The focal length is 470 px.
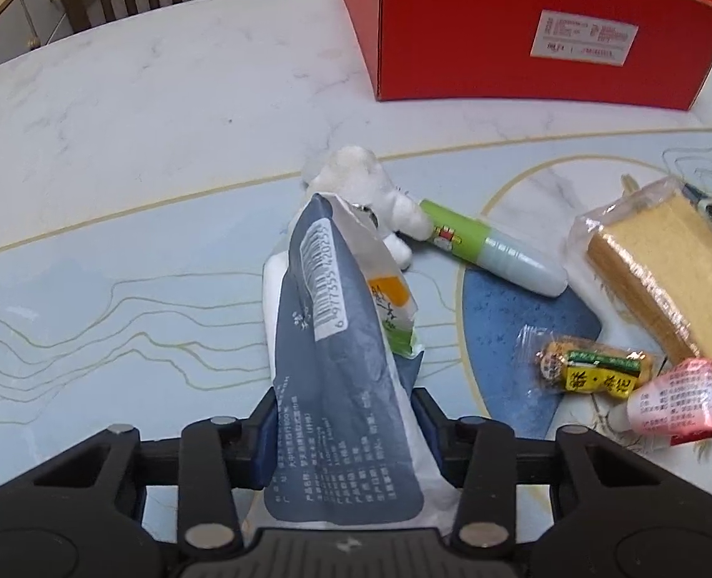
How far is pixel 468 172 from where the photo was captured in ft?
0.851

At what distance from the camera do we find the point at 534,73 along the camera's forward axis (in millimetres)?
282

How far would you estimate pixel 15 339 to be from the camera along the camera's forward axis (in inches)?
7.81

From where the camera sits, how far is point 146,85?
0.319 m

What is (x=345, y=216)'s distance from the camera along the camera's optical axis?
120mm

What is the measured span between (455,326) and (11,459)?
0.720 ft

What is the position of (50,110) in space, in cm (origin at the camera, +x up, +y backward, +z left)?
(15.2, -31.2, 25.8)

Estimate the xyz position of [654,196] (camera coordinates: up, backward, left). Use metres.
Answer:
(0.053, -0.226, -0.173)

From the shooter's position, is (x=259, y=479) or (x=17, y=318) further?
(x=17, y=318)

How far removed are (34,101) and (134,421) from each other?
1.093 feet

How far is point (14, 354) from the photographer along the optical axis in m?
0.194

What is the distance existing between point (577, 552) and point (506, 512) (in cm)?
1.5

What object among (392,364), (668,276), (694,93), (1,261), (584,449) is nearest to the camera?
(584,449)

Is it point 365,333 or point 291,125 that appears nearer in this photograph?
point 365,333

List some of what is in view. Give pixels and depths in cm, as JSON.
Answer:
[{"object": "grey-blue pouch", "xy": [340, 371], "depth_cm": 10.4}, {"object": "wrapped sponge", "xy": [677, 283], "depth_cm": 18.8}, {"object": "pink-labelled tube", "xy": [677, 402], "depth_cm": 14.2}, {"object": "white plush toy", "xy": [365, 183], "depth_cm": 20.0}, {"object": "table", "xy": [134, 108], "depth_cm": 30.2}, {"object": "green-and-white tube", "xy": [484, 252], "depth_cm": 21.0}]

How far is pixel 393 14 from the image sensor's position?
23.8 cm

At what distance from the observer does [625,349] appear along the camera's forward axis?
197 millimetres

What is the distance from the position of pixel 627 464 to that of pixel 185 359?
176 millimetres
